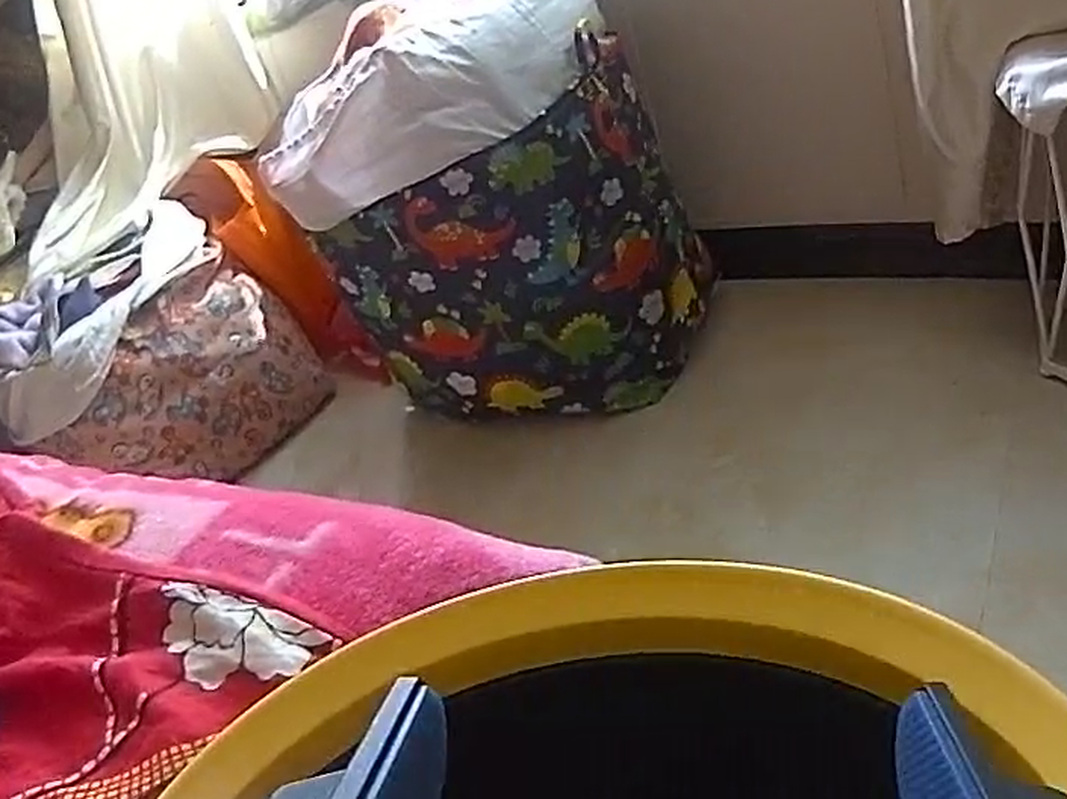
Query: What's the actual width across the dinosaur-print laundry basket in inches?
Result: 19.5 in.
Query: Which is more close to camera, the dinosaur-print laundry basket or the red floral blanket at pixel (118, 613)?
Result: The red floral blanket.
